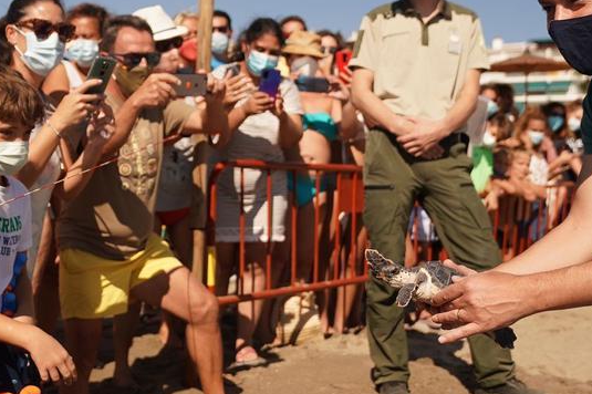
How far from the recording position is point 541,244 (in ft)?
11.1

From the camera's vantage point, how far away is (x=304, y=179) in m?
7.20

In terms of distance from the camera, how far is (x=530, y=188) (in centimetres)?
1045

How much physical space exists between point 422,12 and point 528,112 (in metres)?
5.58

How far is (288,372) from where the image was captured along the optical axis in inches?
247

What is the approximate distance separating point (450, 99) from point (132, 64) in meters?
2.03

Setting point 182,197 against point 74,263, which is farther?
point 182,197

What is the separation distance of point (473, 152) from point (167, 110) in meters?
4.49

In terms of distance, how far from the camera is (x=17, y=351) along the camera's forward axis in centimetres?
326

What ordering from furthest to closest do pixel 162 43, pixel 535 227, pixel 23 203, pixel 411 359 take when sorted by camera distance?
pixel 535 227
pixel 411 359
pixel 162 43
pixel 23 203

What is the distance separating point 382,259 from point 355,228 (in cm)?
503

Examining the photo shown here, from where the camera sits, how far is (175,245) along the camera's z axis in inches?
248

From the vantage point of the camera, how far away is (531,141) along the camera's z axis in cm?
1123

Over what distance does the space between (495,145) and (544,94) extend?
1005cm

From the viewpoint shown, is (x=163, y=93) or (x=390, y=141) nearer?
(x=163, y=93)

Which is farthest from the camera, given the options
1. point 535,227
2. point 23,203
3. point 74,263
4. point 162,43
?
point 535,227

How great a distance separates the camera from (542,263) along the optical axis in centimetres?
332

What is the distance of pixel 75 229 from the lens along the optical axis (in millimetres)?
4719

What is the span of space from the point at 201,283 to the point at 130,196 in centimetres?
72

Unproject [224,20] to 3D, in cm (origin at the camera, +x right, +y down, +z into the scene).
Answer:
(-70, -169, 887)

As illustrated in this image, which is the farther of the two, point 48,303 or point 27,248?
point 48,303

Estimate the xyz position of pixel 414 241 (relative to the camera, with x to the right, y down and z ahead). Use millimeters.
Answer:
(1019, 399, 8164)

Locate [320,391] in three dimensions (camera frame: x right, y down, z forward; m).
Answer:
(0.15, 1.25, 5.86)
